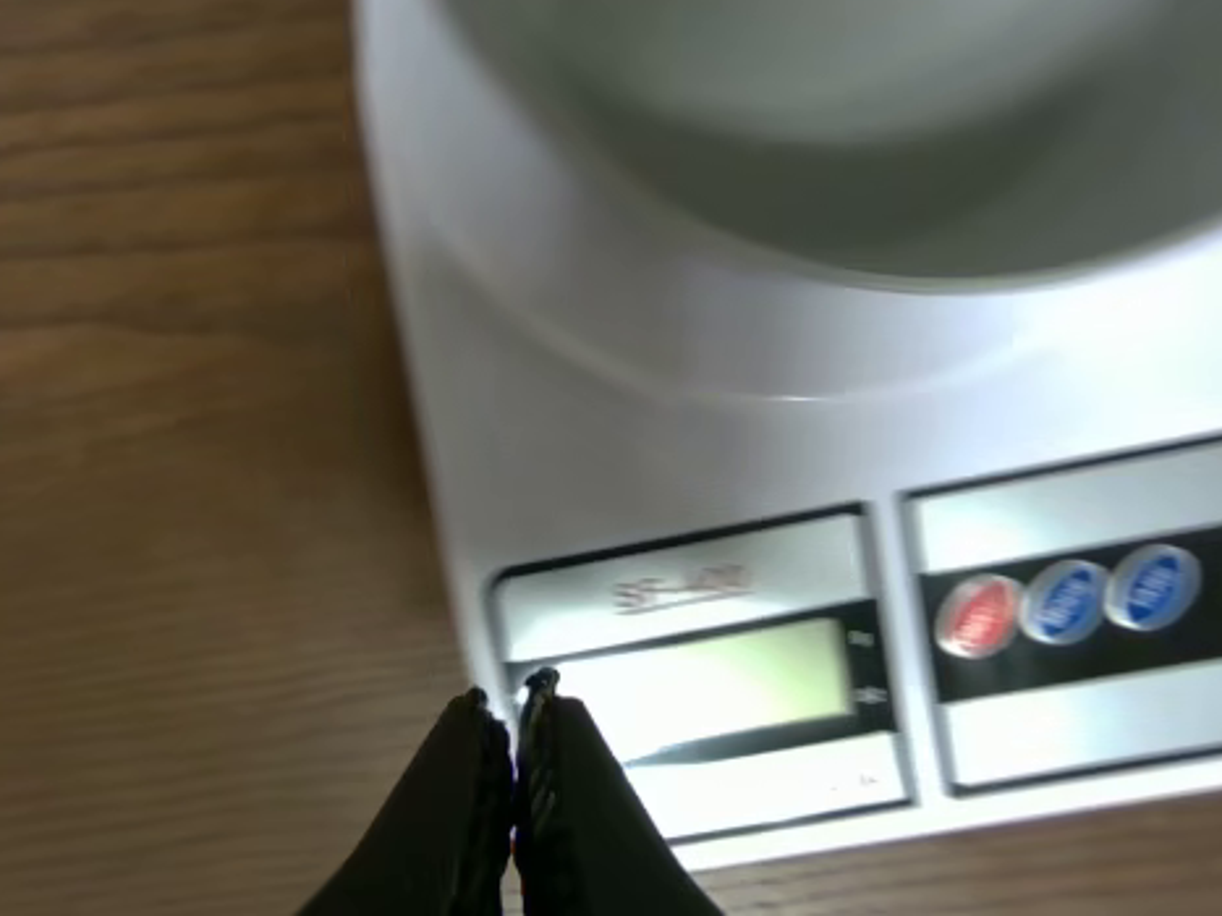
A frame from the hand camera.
A person stands in front of the camera, facing it. Which of their hands, right or left, is nearer to the TARE button located at (x=1147, y=600)? left
Pulling the scale located at (x=904, y=540) toward the side edge of the photo it's farthest from: right or left? left
